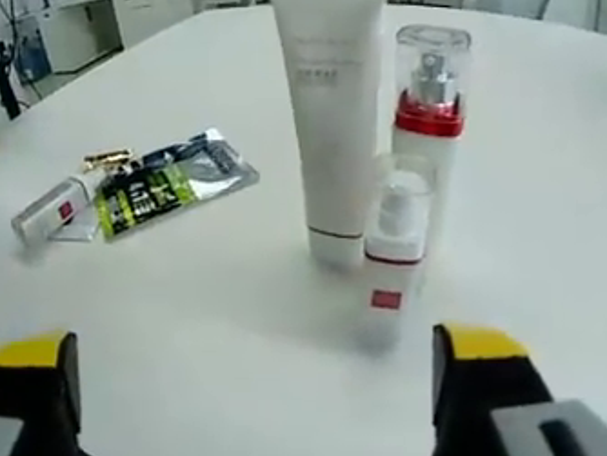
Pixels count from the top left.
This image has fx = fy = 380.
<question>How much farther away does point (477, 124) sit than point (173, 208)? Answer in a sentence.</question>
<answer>Compared with point (173, 208), point (477, 124) is farther from the lens by 8.0 centimeters.</answer>
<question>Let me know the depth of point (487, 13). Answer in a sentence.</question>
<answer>The estimated depth of point (487, 13) from the camera is 89.8 centimeters.</answer>
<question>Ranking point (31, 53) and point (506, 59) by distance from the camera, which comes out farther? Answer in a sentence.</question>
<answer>Of point (31, 53) and point (506, 59), the camera is farther from point (31, 53).</answer>
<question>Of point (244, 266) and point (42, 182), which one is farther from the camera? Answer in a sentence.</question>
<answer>Comparing point (244, 266) and point (42, 182), the more distant object is point (42, 182).</answer>
